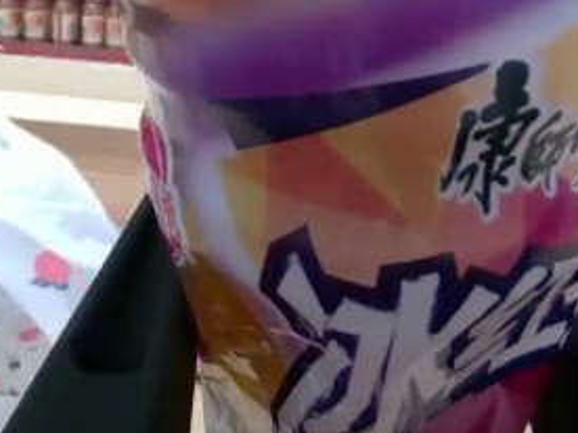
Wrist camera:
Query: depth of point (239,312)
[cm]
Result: 8.0 cm, roughly.
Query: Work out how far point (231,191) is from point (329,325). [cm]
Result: Just about 1.8 cm.
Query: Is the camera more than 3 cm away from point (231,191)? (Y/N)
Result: Y.
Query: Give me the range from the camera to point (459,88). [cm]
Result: 6.1 cm from the camera.
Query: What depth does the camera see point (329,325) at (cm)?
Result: Somewhere near 7.5 cm.
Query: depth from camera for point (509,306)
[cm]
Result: Close to 7.5 cm.
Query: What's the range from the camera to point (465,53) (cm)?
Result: 6.0 cm or so.
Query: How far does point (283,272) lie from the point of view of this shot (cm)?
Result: 7.3 cm from the camera.
